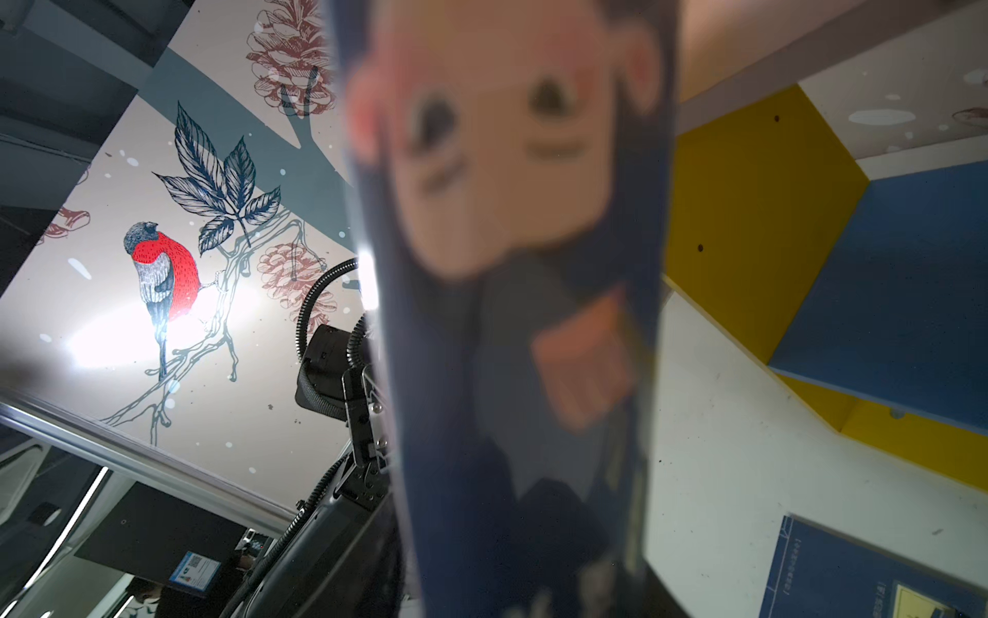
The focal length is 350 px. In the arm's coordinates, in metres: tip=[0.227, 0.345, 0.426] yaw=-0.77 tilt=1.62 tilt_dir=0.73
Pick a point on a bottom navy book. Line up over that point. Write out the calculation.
Bottom navy book: at (831, 578)
Spot straight below the gripper: below the image
Gap right in the image ~ 0.001 m
Gap up in the image ~ 0.133 m
Image right, in the arm's axes = (cos(yaw), sin(yaw)) = (cos(-0.77), sin(-0.77)) = (0.718, -0.696)
Image up, in the arm's axes = (-sin(yaw), cos(yaw)) = (0.696, 0.718)
Move = gap right * image right + gap up * image up = 0.001 * (0.718, -0.696) + 0.133 * (0.696, 0.718) = (0.093, 0.095) m
New position = tip + move = (0.227, 0.345) + (0.093, 0.095) = (0.320, 0.440) m
Length of the move = sqrt(0.093**2 + 0.095**2) = 0.133 m
Lined up before the move (within 0.02 m)? 0.133 >= 0.02, so no
